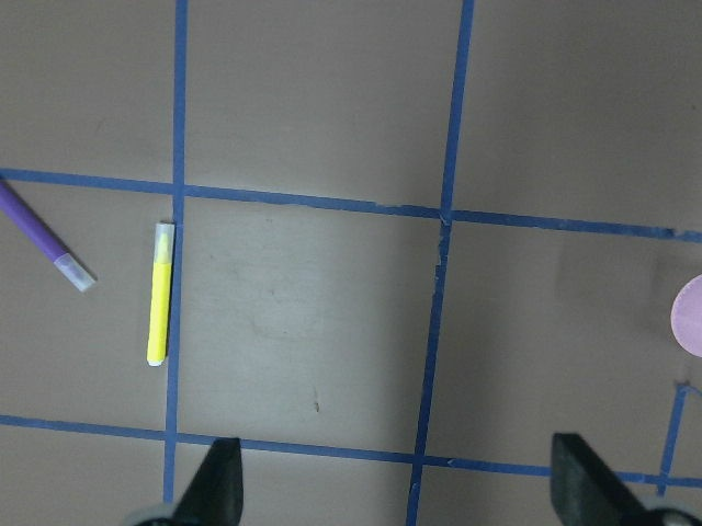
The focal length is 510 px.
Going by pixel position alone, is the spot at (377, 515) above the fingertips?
no
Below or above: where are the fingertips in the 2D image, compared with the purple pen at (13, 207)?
below
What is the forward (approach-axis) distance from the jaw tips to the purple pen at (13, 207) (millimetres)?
300 millimetres
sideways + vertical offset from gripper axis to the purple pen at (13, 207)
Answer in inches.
12.5 inches to the left, then 3.0 inches up
